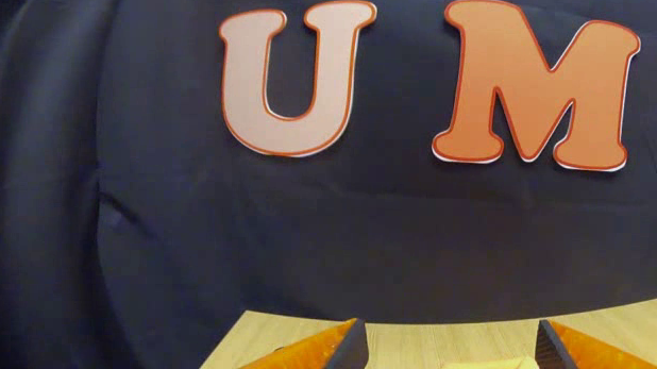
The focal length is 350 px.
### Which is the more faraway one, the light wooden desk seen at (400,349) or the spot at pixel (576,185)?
The light wooden desk seen at (400,349)

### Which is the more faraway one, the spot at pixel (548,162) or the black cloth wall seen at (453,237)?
The black cloth wall seen at (453,237)

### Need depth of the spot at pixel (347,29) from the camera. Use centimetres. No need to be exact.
54 cm

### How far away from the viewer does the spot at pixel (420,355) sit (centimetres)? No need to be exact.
54 cm

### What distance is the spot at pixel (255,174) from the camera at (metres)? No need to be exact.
0.65 m

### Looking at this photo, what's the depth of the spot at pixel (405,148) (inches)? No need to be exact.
22 in

